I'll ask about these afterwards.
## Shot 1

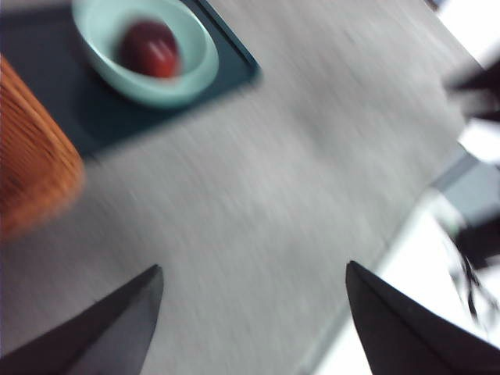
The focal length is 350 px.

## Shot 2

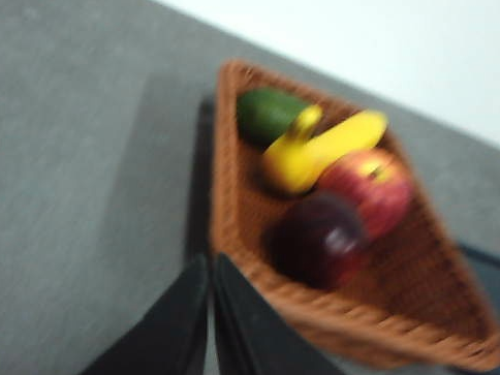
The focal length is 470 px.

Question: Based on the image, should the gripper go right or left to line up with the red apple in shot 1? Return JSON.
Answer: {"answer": "left"}

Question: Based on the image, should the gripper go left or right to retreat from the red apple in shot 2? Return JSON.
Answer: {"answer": "left"}

